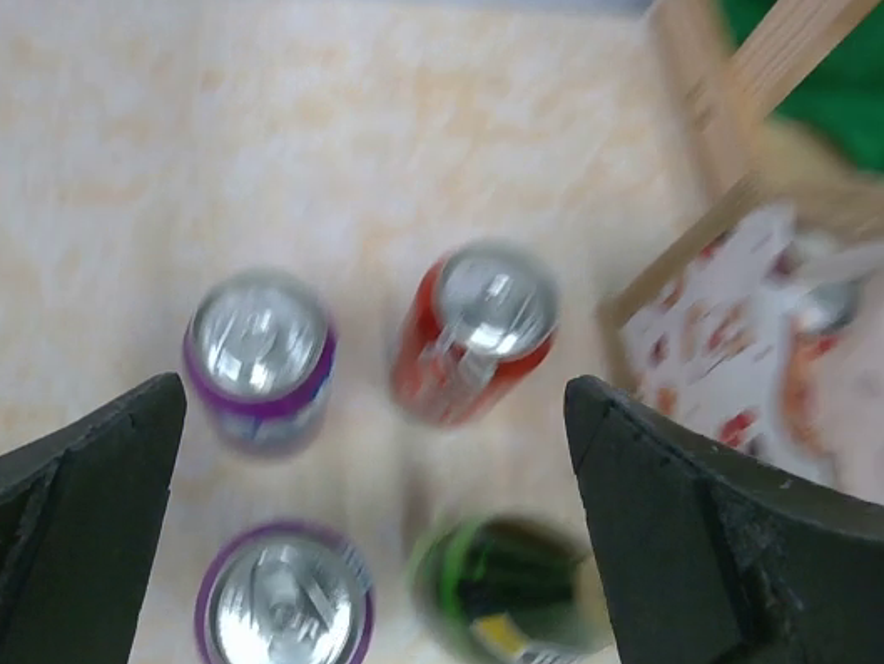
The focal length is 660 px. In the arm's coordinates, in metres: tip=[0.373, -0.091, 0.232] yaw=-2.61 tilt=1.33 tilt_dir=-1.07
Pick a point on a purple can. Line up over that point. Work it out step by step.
Purple can: at (286, 592)
Where the gripper would land: (335, 526)
Offset right in the picture ≈ -0.021 m
Offset up in the picture ≈ -0.038 m
Picture right, in the arm's axes = (cos(yaw), sin(yaw)) = (cos(-2.61), sin(-2.61)) = (-0.862, -0.507)
Picture up, in the arm's axes = (-sin(yaw), cos(yaw)) = (0.507, -0.862)
Move = offset right × picture right + offset up × picture up = -0.021 × (-0.862, -0.507) + (-0.038) × (0.507, -0.862) = (-0.001, 0.043) m
Target = tip + move = (0.373, -0.091) + (-0.001, 0.043) = (0.372, -0.048) m
Distance to move = √((-0.001)² + 0.043²) = 0.043 m
Lined up already (within 0.02 m)? 0.043 ≥ 0.02, so no
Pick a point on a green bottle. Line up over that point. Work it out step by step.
Green bottle: at (508, 592)
Where the gripper would land: (335, 526)
Offset right in the picture ≈ 0.055 m
Offset up in the picture ≈ -0.037 m
Picture right, in the arm's axes = (cos(yaw), sin(yaw)) = (cos(-2.61), sin(-2.61)) = (-0.862, -0.507)
Picture up, in the arm's axes = (-sin(yaw), cos(yaw)) = (0.507, -0.862)
Move = offset right × picture right + offset up × picture up = 0.055 × (-0.862, -0.507) + (-0.037) × (0.507, -0.862) = (-0.066, 0.004) m
Target = tip + move = (0.373, -0.091) + (-0.066, 0.004) = (0.307, -0.087) m
Distance to move = √((-0.066)² + 0.004²) = 0.066 m
Lined up already (within 0.02 m)? 0.066 ≥ 0.02, so no
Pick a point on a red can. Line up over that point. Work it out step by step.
Red can: at (480, 328)
Where the gripper would land: (335, 526)
Offset right in the picture ≈ 0.053 m
Offset up in the picture ≈ 0.065 m
Picture right, in the arm's axes = (cos(yaw), sin(yaw)) = (cos(-2.61), sin(-2.61)) = (-0.862, -0.507)
Picture up, in the arm's axes = (-sin(yaw), cos(yaw)) = (0.507, -0.862)
Move = offset right × picture right + offset up × picture up = 0.053 × (-0.862, -0.507) + 0.065 × (0.507, -0.862) = (-0.013, -0.083) m
Target = tip + move = (0.373, -0.091) + (-0.013, -0.083) = (0.360, -0.174) m
Distance to move = √((-0.013)² + (-0.083)²) = 0.084 m
Lined up already (within 0.02 m)? 0.084 ≥ 0.02, so no
